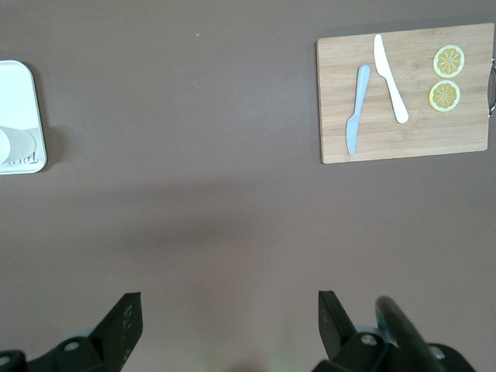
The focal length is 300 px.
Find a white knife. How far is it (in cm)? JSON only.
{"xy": [383, 67], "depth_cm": 57.6}
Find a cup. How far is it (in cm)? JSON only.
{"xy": [18, 145], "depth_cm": 60.9}
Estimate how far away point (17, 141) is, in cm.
60.8
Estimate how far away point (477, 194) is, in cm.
62.3
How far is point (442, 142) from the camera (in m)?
0.600
